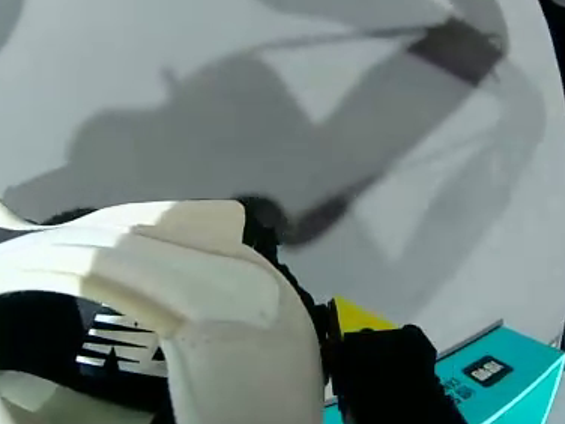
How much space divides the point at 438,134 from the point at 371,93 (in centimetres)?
10.2

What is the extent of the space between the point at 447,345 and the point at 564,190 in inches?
15.13

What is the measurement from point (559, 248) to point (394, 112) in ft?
1.530

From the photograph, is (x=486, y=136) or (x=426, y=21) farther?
(x=486, y=136)

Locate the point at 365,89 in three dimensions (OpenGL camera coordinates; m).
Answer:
(0.090, 0.134, -0.321)

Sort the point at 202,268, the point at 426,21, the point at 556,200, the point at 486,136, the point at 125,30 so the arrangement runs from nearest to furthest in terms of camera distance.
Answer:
the point at 202,268
the point at 125,30
the point at 426,21
the point at 486,136
the point at 556,200

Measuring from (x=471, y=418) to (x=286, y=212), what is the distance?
1.030 ft

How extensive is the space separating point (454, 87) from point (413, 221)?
0.186 meters

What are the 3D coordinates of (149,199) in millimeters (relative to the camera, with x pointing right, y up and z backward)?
(-127, 10, -286)

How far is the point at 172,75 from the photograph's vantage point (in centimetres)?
27.7

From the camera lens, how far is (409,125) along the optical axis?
33.7cm

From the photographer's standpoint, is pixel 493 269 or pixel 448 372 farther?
pixel 493 269

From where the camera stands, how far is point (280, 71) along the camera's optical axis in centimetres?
30.0

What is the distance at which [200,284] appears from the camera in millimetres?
73

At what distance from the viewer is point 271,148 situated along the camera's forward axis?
30.6 cm

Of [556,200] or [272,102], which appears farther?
[556,200]

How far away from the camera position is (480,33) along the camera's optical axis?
1.153 ft

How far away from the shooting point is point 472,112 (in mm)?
357

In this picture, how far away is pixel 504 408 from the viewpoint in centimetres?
24.6

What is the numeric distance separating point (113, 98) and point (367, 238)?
302mm

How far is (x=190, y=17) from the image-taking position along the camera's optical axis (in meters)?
0.273

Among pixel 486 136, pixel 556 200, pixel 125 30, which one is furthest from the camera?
pixel 556 200

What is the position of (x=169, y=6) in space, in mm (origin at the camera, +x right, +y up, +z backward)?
(-126, 208, -266)
